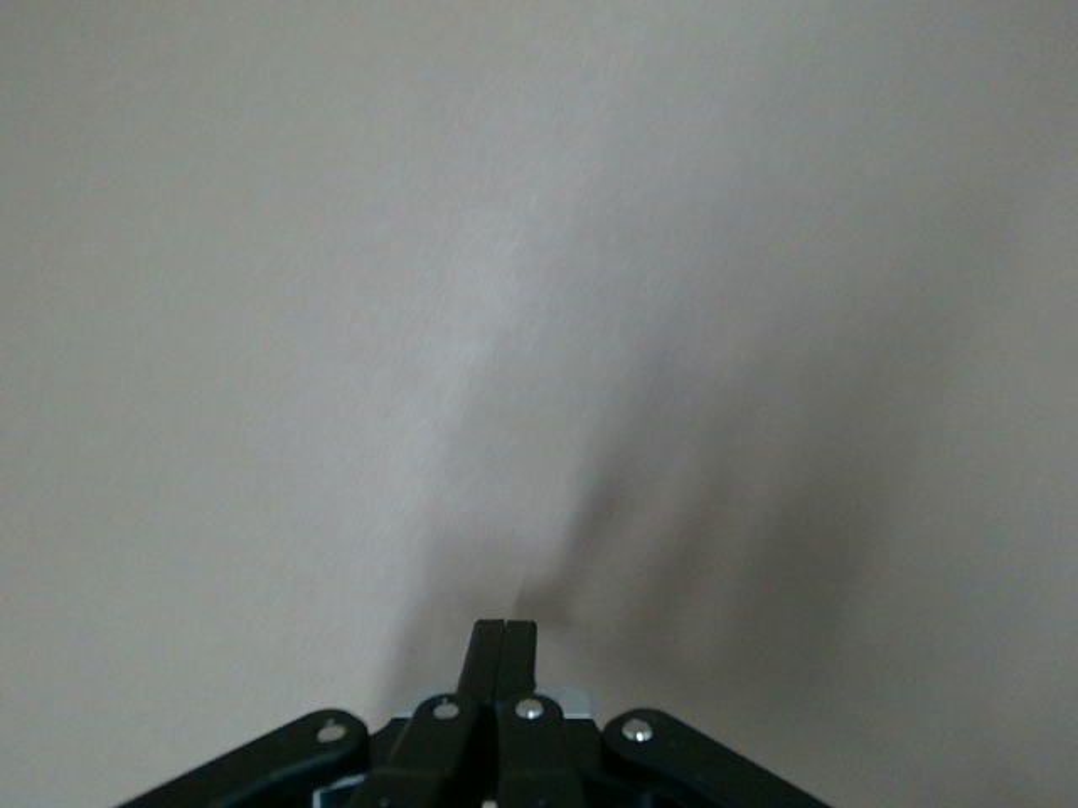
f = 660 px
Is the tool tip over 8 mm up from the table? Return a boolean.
true

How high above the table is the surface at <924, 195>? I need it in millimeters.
0

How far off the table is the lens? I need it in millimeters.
182

